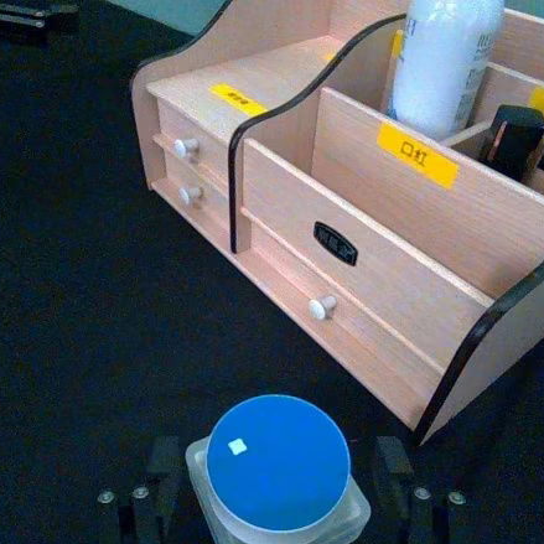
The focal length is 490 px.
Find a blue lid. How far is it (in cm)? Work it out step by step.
Pixel: (278, 452)
Edge pixels: (207, 463), (350, 463)
Apparent size = 350 - 207 = 143 px
Physical size ≈ 5.3 cm
Depth = focal length × physical size / apparent size = 490 × 5.3 / 143 = 18.2 cm
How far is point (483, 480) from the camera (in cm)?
23.1
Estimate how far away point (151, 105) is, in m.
0.343
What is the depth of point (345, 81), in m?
0.294
